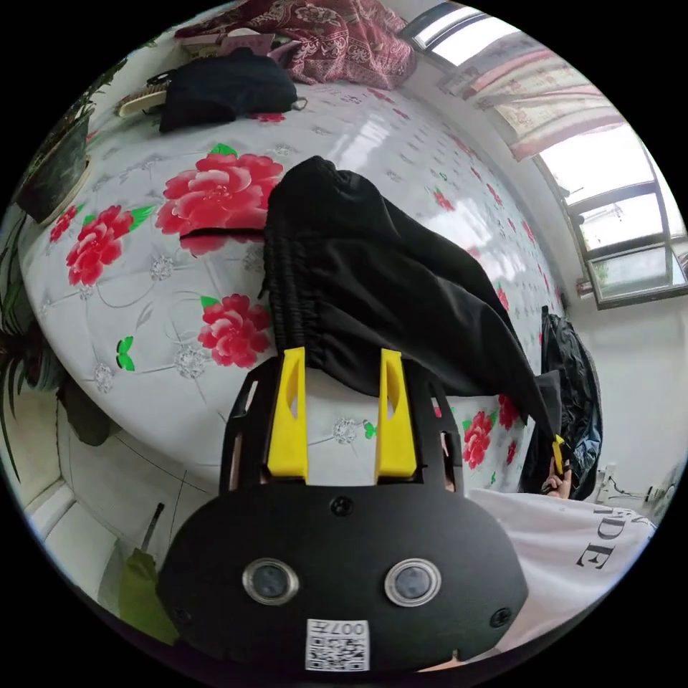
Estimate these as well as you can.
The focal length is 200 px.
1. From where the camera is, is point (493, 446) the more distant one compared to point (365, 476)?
Yes
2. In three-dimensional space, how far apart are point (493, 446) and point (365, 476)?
38.1 cm
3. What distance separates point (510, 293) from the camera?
49.7 cm
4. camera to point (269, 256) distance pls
19.8 cm
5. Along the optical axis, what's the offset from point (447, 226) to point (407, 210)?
-5.7 cm
